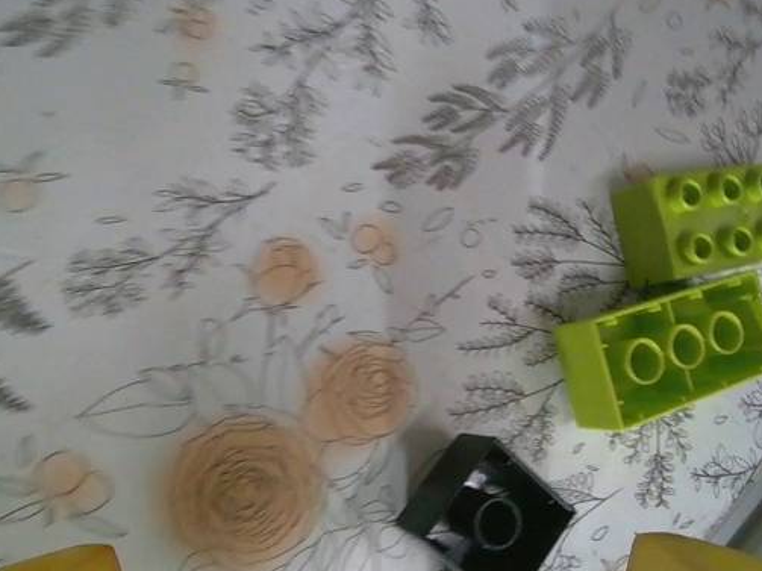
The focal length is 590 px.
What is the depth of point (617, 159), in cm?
19.3
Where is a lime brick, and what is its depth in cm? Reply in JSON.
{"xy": [702, 223], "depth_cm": 17.6}
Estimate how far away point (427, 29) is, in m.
0.17
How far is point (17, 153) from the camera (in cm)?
14.0
